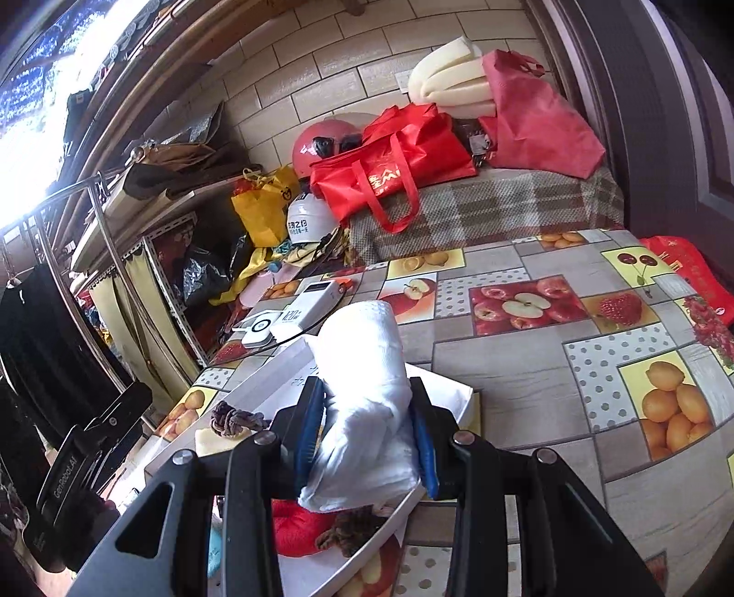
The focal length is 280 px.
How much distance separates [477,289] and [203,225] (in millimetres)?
1084

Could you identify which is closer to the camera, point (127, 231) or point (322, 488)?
point (322, 488)

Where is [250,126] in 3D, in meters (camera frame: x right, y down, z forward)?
(-0.462, -0.751, 0.901)

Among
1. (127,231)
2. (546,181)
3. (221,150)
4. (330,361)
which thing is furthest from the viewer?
(221,150)

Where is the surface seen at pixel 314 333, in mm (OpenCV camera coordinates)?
(-78, 34, 438)

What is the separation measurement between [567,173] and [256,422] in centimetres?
70.8

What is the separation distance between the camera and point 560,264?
1.245ft

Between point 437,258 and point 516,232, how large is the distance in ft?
0.764

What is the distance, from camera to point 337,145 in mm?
700

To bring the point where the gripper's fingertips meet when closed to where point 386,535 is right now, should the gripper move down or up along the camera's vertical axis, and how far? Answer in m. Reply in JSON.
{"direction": "down", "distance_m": 0.120}

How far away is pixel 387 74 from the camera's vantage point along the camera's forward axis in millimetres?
704

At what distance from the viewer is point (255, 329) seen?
49.8cm

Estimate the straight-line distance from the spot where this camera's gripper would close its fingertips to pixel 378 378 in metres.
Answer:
0.028

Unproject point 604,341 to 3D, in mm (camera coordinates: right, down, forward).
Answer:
(269, 34, 230)

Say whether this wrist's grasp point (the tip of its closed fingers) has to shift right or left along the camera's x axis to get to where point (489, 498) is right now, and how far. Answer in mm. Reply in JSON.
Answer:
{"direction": "right", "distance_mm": 29}

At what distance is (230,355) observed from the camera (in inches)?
18.56

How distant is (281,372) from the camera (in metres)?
0.358

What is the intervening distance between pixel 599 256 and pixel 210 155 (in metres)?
1.182

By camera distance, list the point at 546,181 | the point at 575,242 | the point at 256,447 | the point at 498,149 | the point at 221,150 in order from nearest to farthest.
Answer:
1. the point at 256,447
2. the point at 575,242
3. the point at 546,181
4. the point at 498,149
5. the point at 221,150

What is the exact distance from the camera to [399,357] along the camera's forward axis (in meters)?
0.112

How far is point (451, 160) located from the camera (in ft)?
1.860

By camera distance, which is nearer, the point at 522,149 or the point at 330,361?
the point at 330,361

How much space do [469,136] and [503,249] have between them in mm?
406

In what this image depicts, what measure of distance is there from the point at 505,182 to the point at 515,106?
187 mm

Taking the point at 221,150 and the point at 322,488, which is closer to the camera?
the point at 322,488

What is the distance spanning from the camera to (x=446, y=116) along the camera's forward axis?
57.2cm

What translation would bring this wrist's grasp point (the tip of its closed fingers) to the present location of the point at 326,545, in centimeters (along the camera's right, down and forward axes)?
(-2.5, 11.2, 0.4)
